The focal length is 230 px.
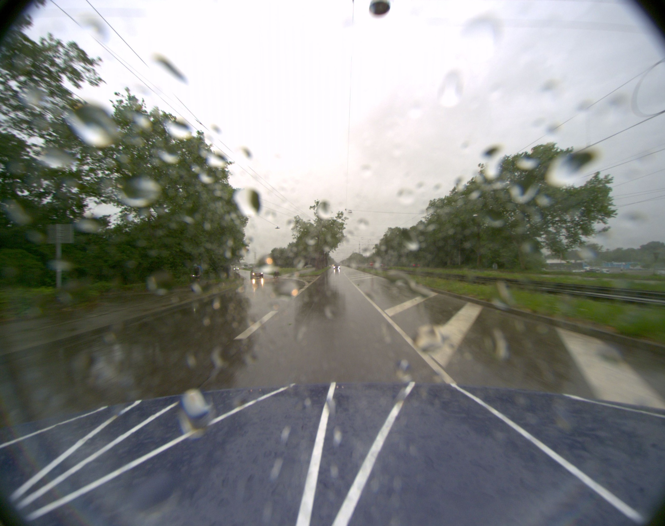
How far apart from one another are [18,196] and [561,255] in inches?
2176

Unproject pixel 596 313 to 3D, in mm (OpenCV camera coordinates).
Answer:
(6180, 1130, 5489)

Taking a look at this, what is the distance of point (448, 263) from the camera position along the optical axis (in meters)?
59.9

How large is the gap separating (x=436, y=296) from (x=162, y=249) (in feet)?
76.5

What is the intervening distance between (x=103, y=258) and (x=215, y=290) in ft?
27.7

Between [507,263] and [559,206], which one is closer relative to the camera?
[559,206]

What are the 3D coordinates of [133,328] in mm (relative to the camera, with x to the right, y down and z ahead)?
(-5871, 1829, 6825)

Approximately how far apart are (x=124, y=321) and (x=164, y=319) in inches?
39.2

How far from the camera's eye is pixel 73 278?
50.1 feet

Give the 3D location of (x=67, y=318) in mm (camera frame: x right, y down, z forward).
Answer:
(-9807, 1923, 8598)

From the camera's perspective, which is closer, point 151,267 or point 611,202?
point 151,267

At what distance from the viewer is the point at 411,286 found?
14891mm

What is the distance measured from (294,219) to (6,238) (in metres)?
29.2

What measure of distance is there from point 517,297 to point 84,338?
40.0ft

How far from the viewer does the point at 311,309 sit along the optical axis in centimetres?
876

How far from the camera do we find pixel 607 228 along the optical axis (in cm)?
3027

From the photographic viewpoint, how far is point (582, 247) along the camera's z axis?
3422 centimetres

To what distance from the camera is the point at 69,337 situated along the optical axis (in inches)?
221

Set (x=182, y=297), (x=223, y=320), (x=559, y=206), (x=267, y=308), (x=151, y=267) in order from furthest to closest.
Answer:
1. (x=559, y=206)
2. (x=151, y=267)
3. (x=182, y=297)
4. (x=267, y=308)
5. (x=223, y=320)

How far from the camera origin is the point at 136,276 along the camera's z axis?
17.9 metres

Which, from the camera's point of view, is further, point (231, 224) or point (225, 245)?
point (225, 245)

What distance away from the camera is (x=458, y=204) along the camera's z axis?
4663 cm

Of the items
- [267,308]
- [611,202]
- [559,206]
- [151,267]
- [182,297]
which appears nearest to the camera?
[267,308]
